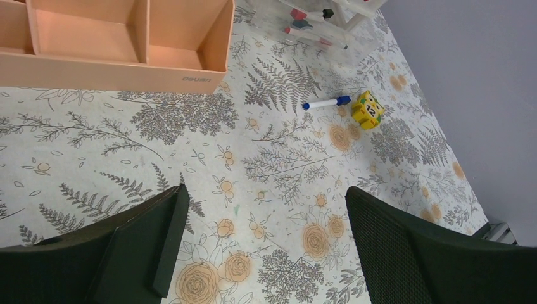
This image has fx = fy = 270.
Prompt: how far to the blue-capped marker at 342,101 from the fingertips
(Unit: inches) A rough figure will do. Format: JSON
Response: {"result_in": 13}

